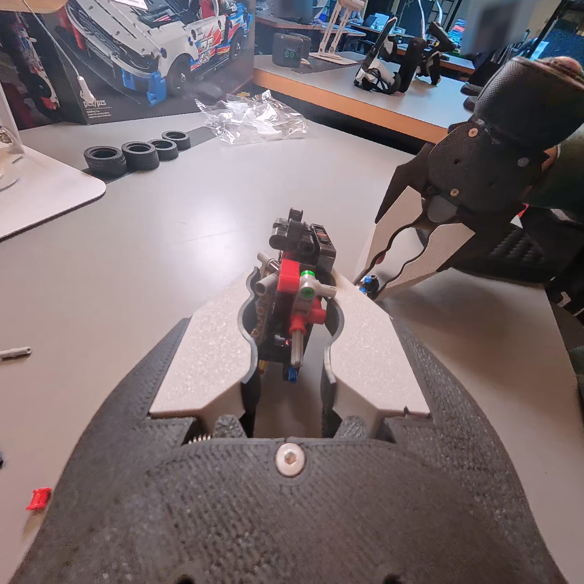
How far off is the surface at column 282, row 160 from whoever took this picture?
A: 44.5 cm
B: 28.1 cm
A
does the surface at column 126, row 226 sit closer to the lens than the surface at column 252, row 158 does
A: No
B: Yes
B
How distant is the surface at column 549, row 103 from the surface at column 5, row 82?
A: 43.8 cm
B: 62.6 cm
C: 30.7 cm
B
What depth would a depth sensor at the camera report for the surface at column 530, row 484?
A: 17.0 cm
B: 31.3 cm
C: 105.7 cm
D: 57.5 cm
A
